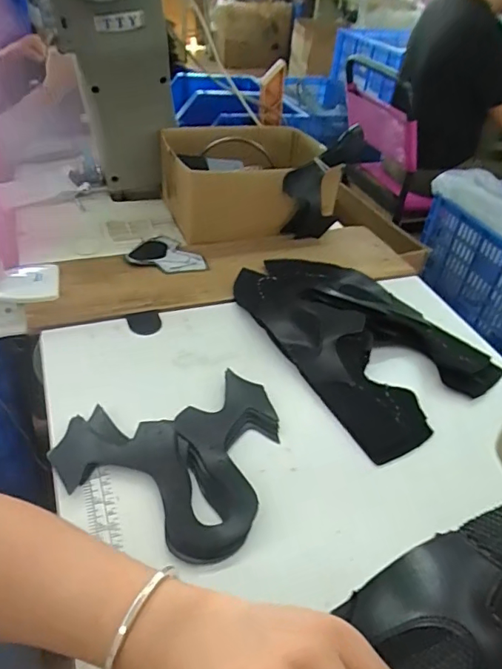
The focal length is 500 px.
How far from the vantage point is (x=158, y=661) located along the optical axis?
0.238m

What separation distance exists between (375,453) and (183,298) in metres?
0.330

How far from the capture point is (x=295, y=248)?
84.4 centimetres

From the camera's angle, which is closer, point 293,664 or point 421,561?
point 293,664

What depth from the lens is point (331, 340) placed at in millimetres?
618

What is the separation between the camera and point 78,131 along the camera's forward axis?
1.085 meters

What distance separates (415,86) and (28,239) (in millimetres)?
1422

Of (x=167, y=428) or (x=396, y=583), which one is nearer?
(x=396, y=583)

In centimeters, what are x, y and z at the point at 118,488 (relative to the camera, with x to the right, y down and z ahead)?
(-12.0, 13.9, 45.5)

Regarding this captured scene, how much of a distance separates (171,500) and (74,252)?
1.567 feet

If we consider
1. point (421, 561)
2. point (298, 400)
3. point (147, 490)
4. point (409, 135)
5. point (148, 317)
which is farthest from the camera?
point (409, 135)

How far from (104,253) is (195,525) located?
500 millimetres

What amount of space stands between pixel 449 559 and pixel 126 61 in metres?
0.853

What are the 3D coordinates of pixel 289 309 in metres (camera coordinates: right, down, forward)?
(0.052, -0.033, 0.665)

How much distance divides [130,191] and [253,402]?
1.912 feet

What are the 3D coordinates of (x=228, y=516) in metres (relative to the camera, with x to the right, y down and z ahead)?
(-0.020, 0.157, 0.433)

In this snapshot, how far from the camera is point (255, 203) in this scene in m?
0.823

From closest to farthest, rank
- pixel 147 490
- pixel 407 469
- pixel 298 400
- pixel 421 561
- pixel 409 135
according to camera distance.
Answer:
pixel 421 561 < pixel 147 490 < pixel 407 469 < pixel 298 400 < pixel 409 135

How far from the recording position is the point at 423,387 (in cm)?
60.2

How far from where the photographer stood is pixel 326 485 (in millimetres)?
478

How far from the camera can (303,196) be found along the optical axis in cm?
81.8

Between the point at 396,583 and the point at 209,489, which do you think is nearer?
the point at 396,583

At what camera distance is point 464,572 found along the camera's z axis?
24.3cm
